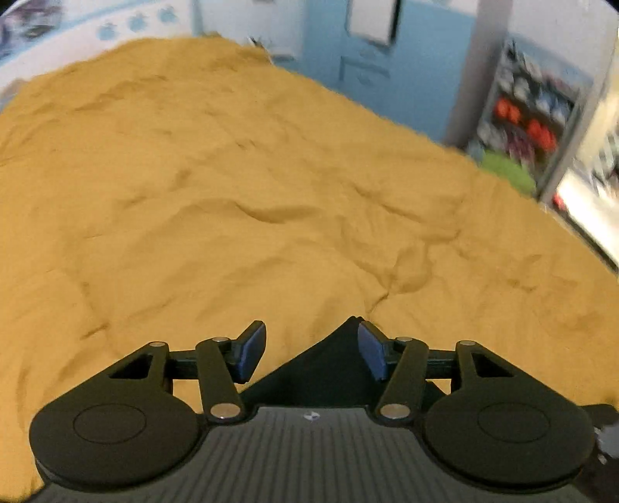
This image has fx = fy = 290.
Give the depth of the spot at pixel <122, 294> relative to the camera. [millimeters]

The depth is 255 millimeters.

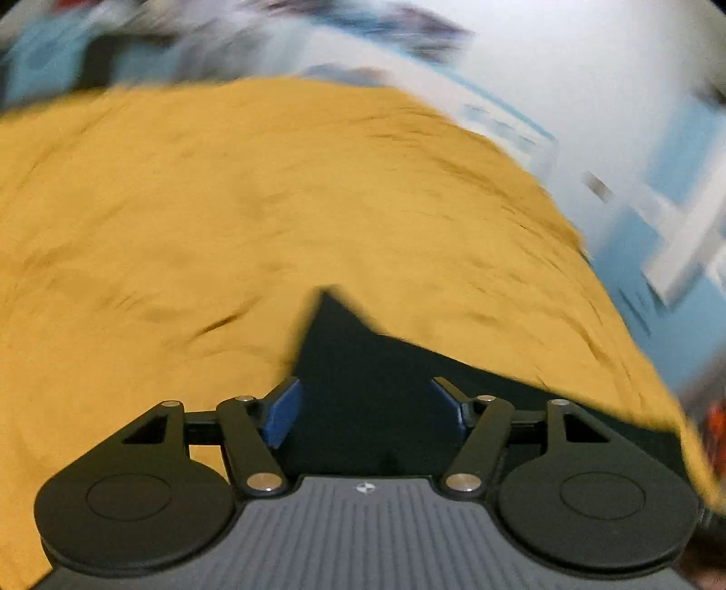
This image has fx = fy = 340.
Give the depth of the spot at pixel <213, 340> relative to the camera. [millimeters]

The depth is 228 millimeters.

